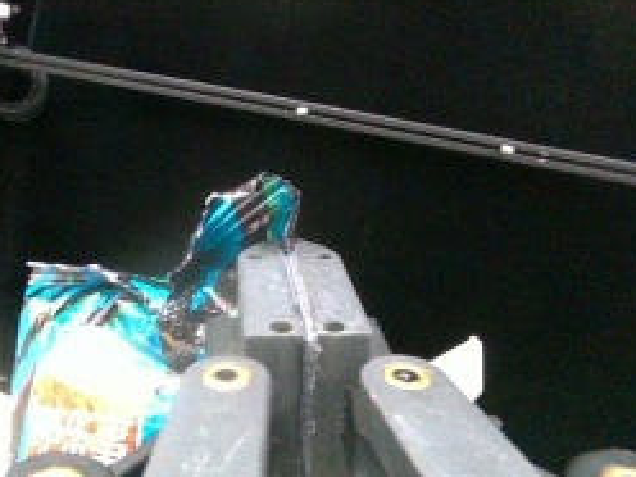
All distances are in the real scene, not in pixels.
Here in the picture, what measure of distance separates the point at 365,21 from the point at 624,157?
0.599 metres

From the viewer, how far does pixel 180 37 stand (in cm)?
128.3

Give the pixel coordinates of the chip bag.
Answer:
(101,368)

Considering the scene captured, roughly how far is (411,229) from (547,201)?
0.925 ft

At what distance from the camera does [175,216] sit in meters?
1.390

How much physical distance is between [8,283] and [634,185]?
5.138 feet

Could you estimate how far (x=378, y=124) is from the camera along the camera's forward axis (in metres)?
1.236

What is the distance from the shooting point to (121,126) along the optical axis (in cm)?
135.6

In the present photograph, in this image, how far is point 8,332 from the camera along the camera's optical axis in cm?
154.5

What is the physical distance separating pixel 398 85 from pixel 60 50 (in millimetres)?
832

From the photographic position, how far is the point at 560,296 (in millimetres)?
1310

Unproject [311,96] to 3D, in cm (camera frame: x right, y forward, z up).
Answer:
(-1.9, 128.0, 32.1)

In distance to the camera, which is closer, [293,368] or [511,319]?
[293,368]

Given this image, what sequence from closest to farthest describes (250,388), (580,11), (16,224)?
(250,388), (580,11), (16,224)

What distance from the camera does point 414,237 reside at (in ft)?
4.335

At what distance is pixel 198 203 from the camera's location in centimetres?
137.3

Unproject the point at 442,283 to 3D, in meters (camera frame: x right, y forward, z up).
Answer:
(0.279, 1.338, -0.104)

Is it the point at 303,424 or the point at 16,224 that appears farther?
the point at 16,224
